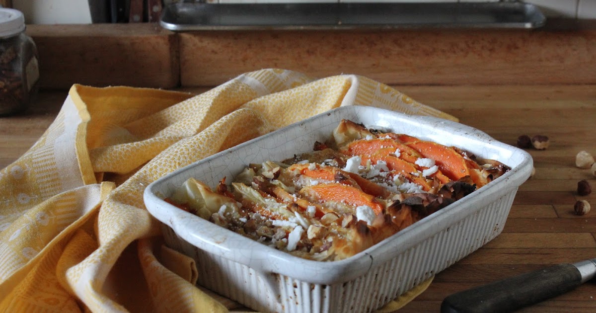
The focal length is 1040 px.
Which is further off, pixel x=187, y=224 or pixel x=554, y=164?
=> Pixel x=554, y=164.
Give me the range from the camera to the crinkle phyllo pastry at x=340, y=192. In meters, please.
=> 0.818 m.
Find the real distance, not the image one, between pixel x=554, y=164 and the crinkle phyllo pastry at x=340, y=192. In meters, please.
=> 0.335 m.
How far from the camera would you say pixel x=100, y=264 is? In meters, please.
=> 0.775 m.
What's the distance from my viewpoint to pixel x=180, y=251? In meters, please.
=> 0.814 m.
